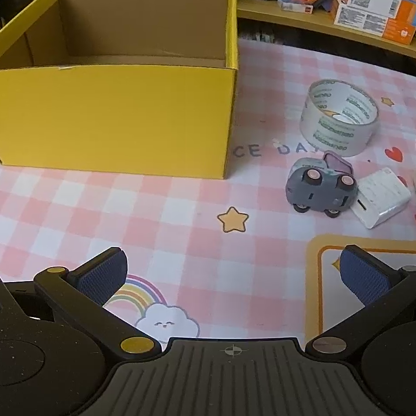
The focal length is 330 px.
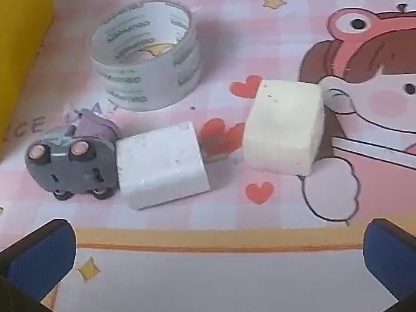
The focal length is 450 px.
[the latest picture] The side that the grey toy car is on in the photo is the left.
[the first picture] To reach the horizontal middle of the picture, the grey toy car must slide left.
